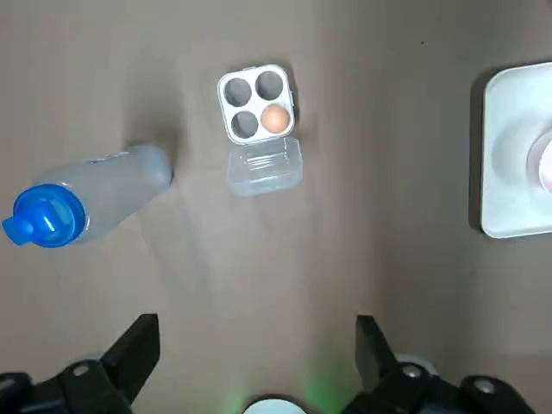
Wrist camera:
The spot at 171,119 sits 53 centimetres from the camera.
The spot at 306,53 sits 49 centimetres from the camera.
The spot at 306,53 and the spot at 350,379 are 60 centimetres apart.
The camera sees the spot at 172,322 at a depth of 64 centimetres.
